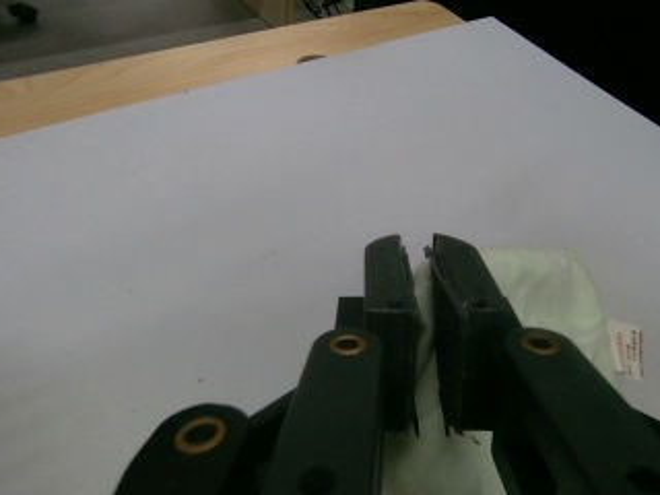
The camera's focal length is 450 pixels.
**Quick one: depth of the surface at (473, 192)? Give it in centimeters. A rough figure will do. Answer in JSON.**
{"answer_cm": 34}

**the depth at the surface at (504, 135)? Give it in centimeters. A rough figure will do. Answer in JSON.**
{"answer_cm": 39}

**Which one's further back, the surface at (23, 44) or the surface at (555, 95)? Answer in JSON.**
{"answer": "surface at (23, 44)"}

**Compare the depth of the surface at (219, 238) and the surface at (273, 52); which is closer to the camera? Answer in JSON.**
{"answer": "surface at (219, 238)"}

**What's the distance from my viewpoint to the surface at (324, 232)? Give it in centimeters. A rough figure will do. Answer in JSON.**
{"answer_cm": 30}

